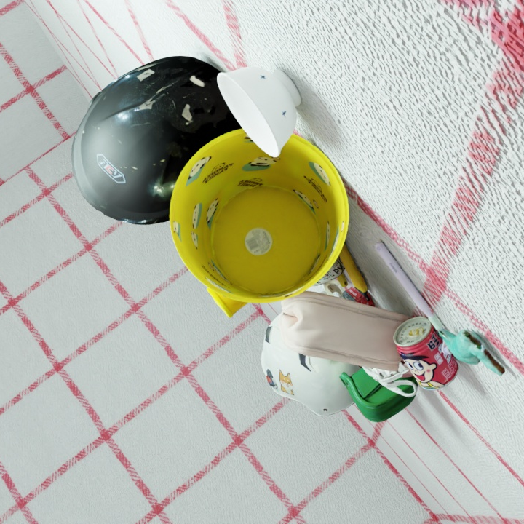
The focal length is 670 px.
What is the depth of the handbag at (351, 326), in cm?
108.2
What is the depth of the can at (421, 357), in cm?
97.7
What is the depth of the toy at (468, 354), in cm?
85.9
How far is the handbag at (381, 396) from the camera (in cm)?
128.6
